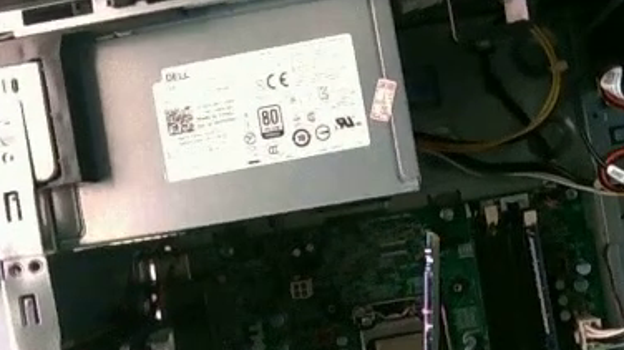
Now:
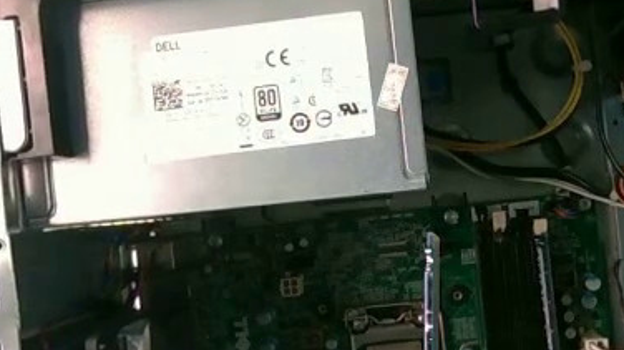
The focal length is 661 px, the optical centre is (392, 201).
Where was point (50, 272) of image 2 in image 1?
[82, 288]
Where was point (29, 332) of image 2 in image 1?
[67, 344]
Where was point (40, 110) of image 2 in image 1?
[66, 141]
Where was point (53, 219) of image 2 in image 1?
[83, 240]
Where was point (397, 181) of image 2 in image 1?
[393, 185]
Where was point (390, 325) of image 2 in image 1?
[396, 320]
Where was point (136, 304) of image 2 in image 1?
[158, 315]
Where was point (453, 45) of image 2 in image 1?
[438, 53]
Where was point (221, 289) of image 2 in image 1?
[235, 296]
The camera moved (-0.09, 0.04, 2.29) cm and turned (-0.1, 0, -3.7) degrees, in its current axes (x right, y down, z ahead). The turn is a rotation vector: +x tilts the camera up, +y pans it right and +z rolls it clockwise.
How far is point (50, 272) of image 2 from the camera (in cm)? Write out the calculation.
Match in image 1: (82, 288)
Lens distortion: small
With the camera's turn undone = (82, 288) rotated by (0.1, 0, 3.7) degrees = (77, 267)
Shift in x = 77 − 50 = 27 px
Pixels from centre = 77 − 392 = -315 px
Depth = (focal length × move right − pixels from centre × move ahead) ÷ shift = (661 × (-0.09) − (-315) × 2.29) ÷ 27 = (-59.49 − (-721.35)) ÷ 27 = 661.86 ÷ 27 = 24.5 cm
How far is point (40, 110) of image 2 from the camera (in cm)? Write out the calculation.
Match in image 1: (66, 141)
Lens distortion: small
With the camera's turn undone = (66, 141) rotated by (0.1, 0, 3.7) degrees = (71, 119)
Shift in x = 71 − 40 = 31 px
Pixels from centre = 71 − 392 = -321 px
Depth = (focal length × move right − pixels from centre × move ahead) ÷ shift = (661 × (-0.09) − (-321) × 2.29) ÷ 31 = (-59.49 − (-735.09)) ÷ 31 = 675.6 ÷ 31 = 21.8 cm
